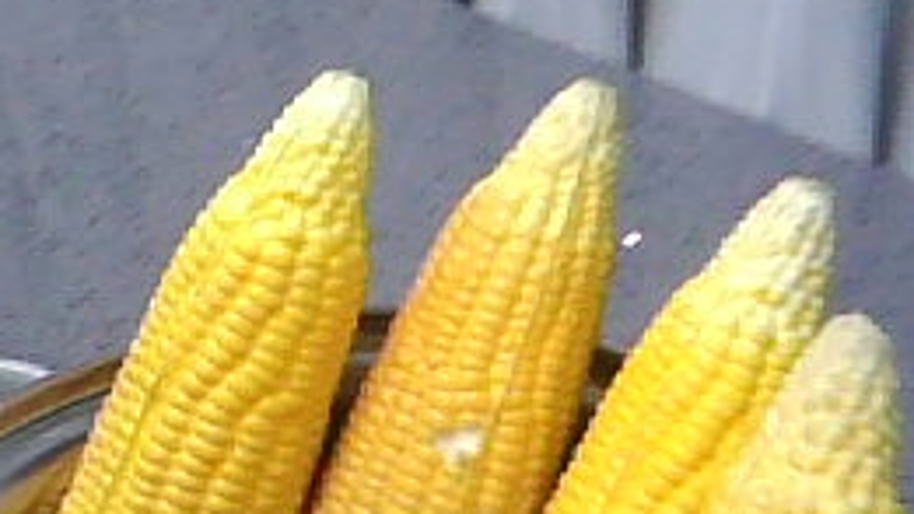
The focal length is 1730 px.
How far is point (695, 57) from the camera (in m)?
0.742
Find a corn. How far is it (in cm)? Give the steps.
Location: (467, 414)
Opposite edges: (345, 428), (533, 512)
Size in pixels = sqrt((533 - 345)^2 + (512 - 428)^2) = 206 px
Physical size: about 4.5 cm
Distance from the camera = focal length * physical size / size in pixels = 1730 * 4.5 / 206 = 37.8 cm
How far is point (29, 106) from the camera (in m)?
0.718
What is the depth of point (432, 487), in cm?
36.4
